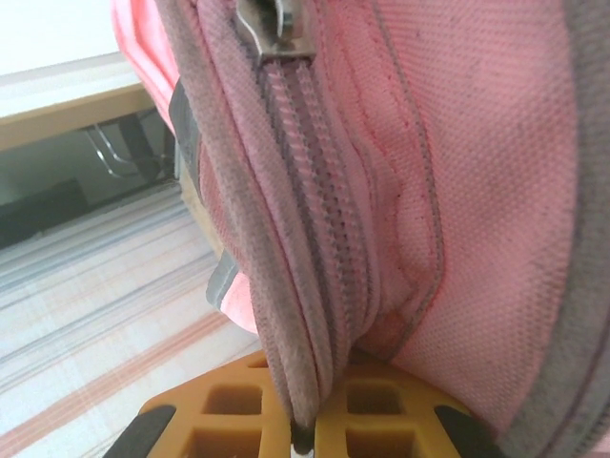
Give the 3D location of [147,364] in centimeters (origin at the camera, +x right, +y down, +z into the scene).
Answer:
(-25.8, 22.8, 62.0)

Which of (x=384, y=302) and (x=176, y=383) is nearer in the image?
(x=384, y=302)

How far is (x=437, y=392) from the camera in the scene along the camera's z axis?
0.221 feet

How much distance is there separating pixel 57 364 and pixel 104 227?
23.3 centimetres

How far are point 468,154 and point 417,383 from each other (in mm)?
43

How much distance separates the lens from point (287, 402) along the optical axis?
2.44 inches

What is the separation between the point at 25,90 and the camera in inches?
17.36

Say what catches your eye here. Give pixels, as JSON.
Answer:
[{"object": "metal slider", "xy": [272, 28]}]

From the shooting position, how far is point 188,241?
0.713 m

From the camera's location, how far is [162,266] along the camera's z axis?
683 millimetres

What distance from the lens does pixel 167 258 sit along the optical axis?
69.1 centimetres

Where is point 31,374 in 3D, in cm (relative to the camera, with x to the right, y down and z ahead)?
(-41.1, 22.4, 56.4)

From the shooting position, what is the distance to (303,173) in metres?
0.056

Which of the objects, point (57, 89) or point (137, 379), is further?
point (137, 379)

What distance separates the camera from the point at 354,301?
0.063m

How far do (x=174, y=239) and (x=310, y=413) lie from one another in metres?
0.689

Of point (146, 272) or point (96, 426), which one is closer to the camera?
point (96, 426)

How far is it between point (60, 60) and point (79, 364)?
1.458 ft
